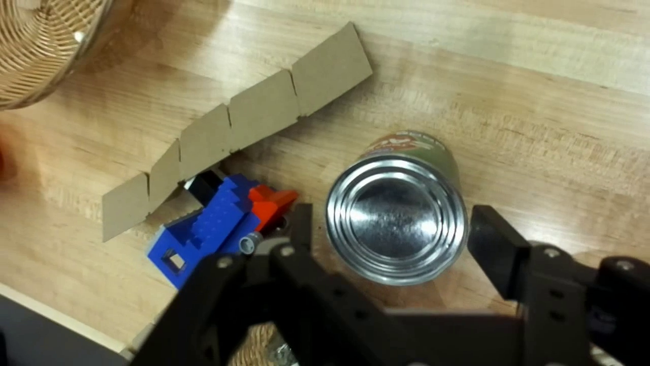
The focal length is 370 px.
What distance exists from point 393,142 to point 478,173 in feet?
0.22

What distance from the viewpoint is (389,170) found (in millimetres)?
172

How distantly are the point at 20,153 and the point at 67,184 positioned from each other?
2.31 inches

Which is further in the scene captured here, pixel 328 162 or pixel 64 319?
pixel 64 319

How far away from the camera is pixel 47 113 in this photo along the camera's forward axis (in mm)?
329

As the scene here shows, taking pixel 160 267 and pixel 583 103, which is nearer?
pixel 583 103

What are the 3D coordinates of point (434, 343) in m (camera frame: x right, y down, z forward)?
(0.024, 0.036, 0.083)

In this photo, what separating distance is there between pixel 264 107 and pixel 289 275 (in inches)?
6.30

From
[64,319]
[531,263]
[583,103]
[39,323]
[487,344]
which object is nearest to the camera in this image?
[487,344]

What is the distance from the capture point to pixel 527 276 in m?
0.10

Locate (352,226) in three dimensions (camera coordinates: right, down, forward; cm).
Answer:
(1.3, 2.1, 18.4)

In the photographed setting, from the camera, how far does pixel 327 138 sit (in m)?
0.25

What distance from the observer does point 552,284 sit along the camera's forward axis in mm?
97

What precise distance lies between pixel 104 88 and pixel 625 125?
1.173ft

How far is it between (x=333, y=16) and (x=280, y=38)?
0.126 ft

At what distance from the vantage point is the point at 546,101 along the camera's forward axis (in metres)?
0.21

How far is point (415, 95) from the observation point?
229 mm

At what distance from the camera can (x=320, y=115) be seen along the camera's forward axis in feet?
0.82

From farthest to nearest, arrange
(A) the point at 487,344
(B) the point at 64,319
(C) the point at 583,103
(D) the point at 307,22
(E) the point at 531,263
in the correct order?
(B) the point at 64,319
(D) the point at 307,22
(C) the point at 583,103
(E) the point at 531,263
(A) the point at 487,344

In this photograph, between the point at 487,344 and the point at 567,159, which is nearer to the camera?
the point at 487,344

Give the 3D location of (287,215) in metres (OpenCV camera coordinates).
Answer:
(-0.028, 0.024, 0.273)

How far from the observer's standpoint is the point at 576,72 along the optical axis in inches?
7.85

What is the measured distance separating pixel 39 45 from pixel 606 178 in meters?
0.41
